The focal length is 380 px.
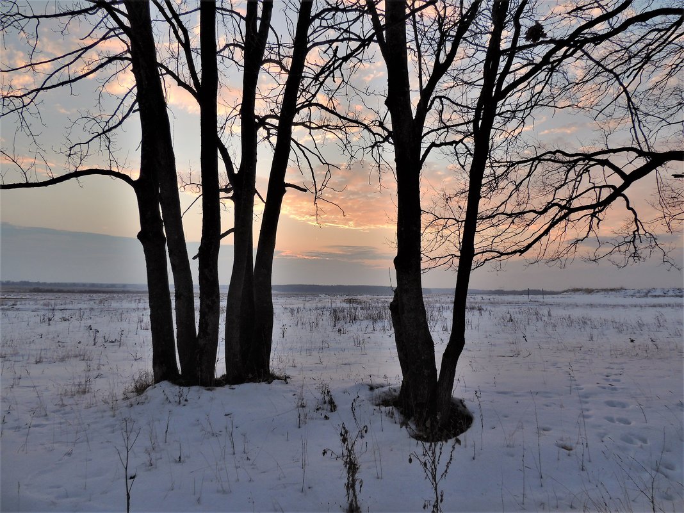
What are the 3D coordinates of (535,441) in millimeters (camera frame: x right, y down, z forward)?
(2123, 2035, 4188)

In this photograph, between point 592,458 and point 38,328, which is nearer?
point 592,458

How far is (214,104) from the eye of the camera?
6254 millimetres

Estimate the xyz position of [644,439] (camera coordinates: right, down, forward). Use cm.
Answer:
(337, 204, 424)

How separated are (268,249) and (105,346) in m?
8.01

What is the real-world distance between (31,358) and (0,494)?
7809mm

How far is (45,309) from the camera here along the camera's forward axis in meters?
26.0

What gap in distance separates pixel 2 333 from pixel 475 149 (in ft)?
54.9

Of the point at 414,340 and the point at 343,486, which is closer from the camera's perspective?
the point at 343,486

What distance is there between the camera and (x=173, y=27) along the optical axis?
20.3ft

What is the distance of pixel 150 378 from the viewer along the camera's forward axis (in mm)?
6875

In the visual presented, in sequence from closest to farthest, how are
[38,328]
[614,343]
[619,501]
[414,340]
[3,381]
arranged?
[619,501], [414,340], [3,381], [614,343], [38,328]

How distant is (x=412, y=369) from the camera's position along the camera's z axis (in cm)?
491

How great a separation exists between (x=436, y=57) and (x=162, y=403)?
5.81m

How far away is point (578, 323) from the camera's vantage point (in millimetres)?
16484

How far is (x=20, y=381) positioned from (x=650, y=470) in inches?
380

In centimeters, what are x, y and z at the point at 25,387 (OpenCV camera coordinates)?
(-556, 231, 670)

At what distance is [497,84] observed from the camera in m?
4.50

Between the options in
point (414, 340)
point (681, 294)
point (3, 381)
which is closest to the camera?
point (414, 340)

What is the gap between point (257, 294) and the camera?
22.4ft

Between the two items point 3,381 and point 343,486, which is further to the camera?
point 3,381

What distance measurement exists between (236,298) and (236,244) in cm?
95

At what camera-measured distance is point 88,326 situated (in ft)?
51.3
